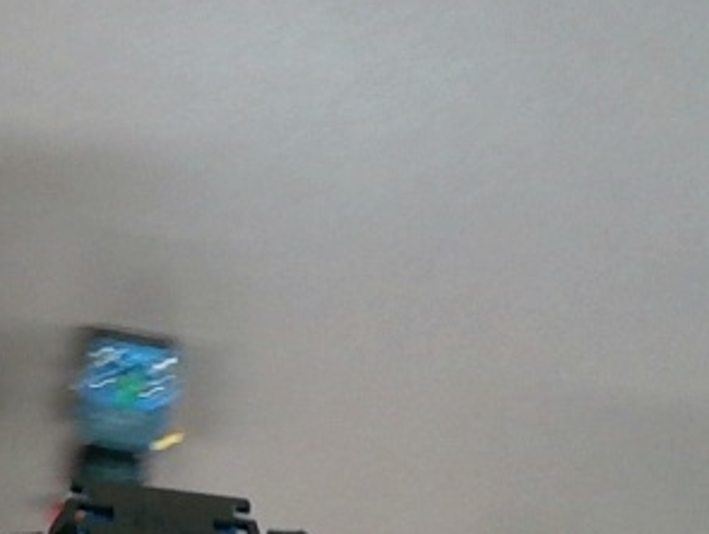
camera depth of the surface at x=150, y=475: 36 centimeters.
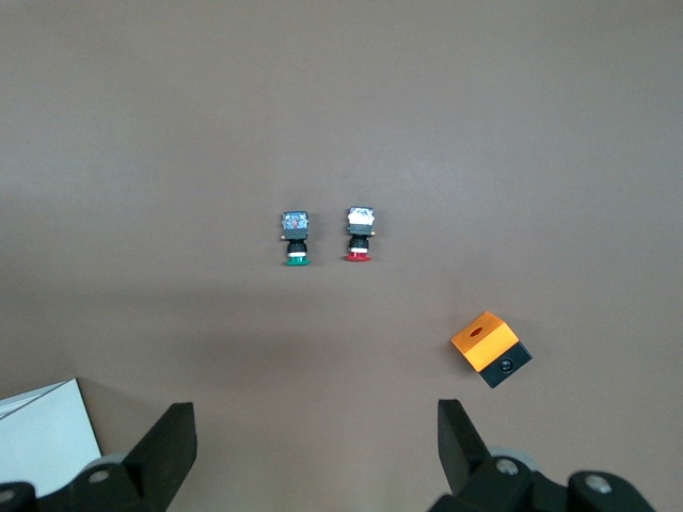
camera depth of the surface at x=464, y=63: 60 centimeters.
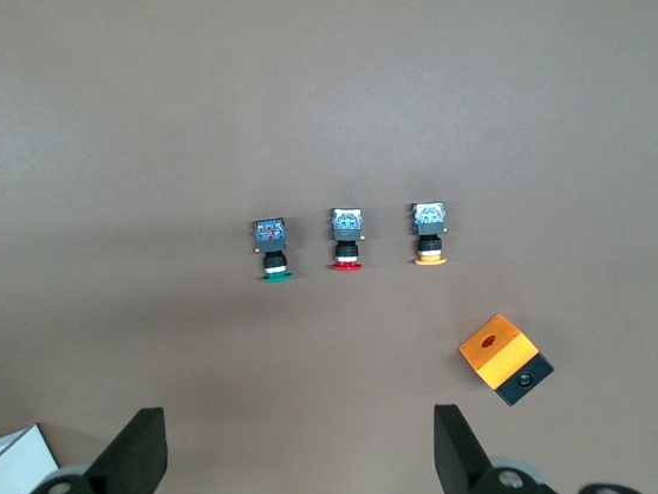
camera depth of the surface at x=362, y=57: 55 centimeters.
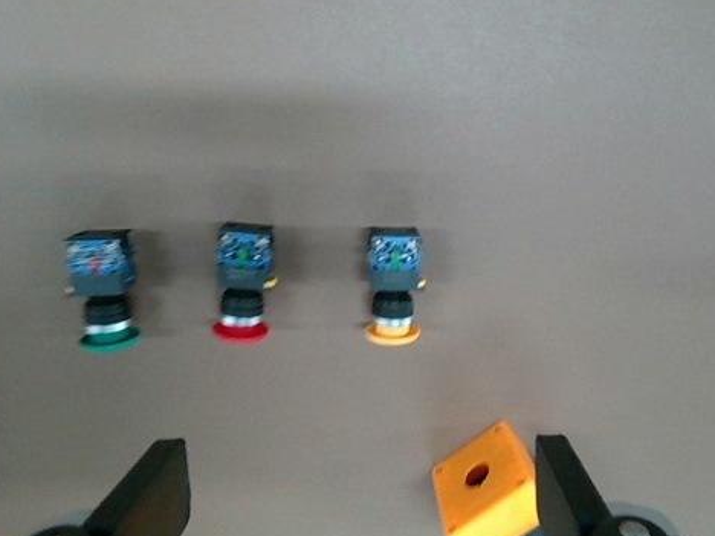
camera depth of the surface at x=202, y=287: 43 centimeters.
